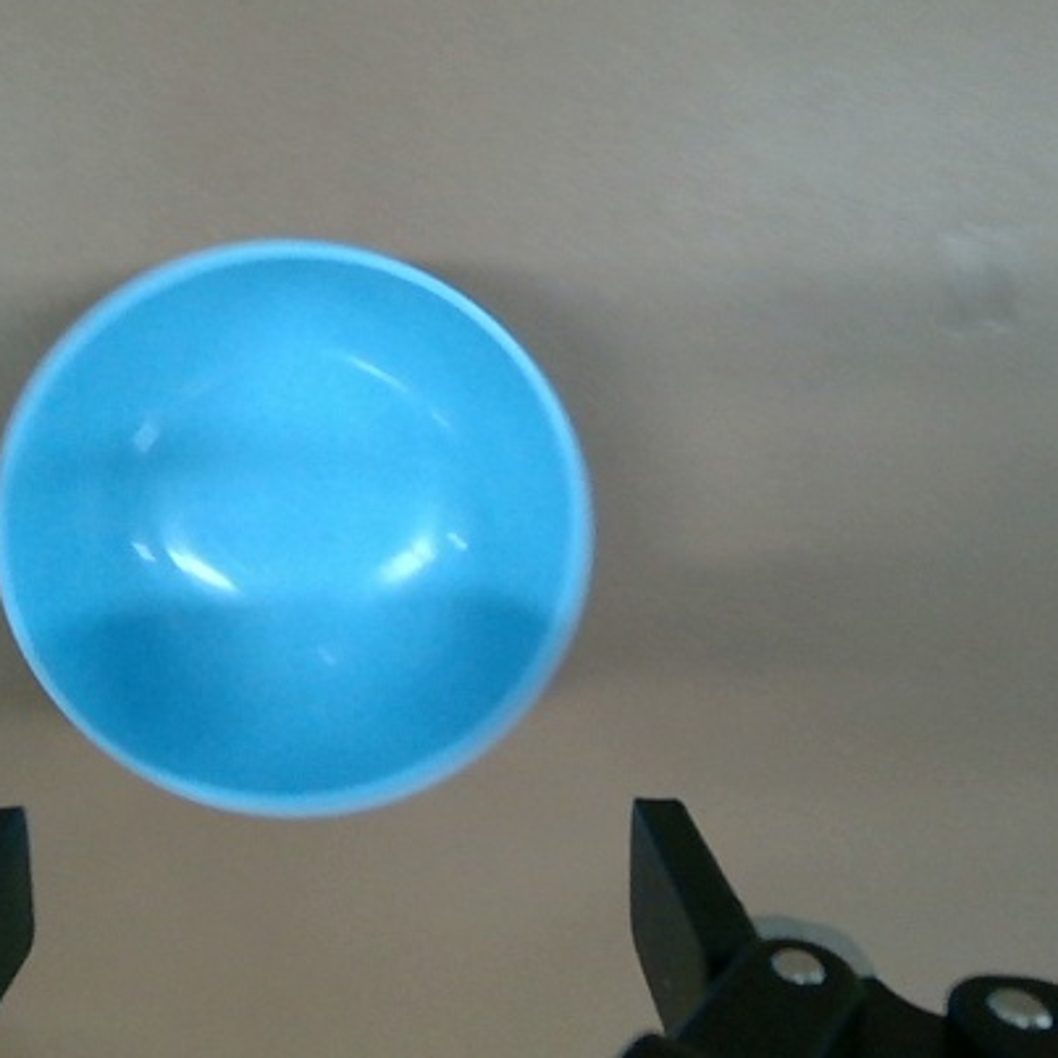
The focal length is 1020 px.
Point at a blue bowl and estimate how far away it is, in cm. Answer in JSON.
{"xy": [290, 521], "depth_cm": 27.4}
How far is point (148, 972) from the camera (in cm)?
30.8
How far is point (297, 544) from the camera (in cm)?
27.5
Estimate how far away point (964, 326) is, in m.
0.290
